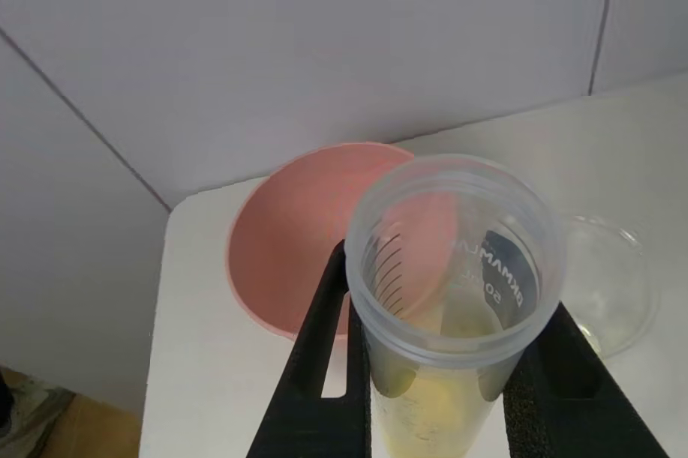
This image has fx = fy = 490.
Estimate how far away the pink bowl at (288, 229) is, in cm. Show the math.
True size ≈ 13.7 cm
Edge pixels: (244, 308), (353, 143)
Size in pixels = √((353 − 244)² + (308 − 143)²) = 198 px
Depth = focal length × true size ÷ size in pixels = 490 × 13.7 ÷ 198 = 33.9 cm
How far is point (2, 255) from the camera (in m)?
0.490
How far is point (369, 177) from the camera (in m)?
0.360
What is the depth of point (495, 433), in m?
0.306
